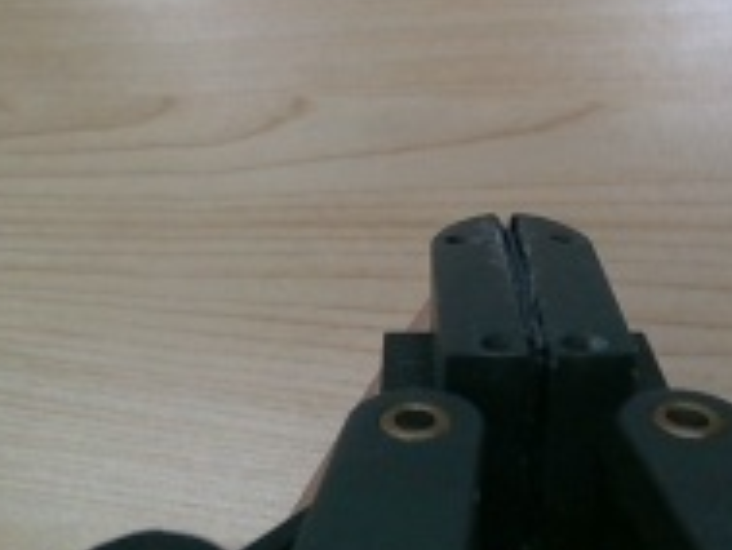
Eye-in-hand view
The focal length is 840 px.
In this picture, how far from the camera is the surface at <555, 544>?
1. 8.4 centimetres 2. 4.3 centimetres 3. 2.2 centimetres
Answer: 1. 8.4 centimetres
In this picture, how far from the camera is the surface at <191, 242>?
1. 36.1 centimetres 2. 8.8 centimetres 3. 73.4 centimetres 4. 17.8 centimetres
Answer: 4. 17.8 centimetres
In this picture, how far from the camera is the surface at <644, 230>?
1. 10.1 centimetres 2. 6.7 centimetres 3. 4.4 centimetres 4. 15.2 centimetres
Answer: 4. 15.2 centimetres
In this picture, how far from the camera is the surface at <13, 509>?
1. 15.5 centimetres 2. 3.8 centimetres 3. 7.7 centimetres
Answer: 1. 15.5 centimetres
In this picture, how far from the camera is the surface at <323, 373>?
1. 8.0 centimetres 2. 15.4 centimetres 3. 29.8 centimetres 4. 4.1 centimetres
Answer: 2. 15.4 centimetres
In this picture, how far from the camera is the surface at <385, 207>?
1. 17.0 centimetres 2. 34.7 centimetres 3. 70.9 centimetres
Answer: 1. 17.0 centimetres
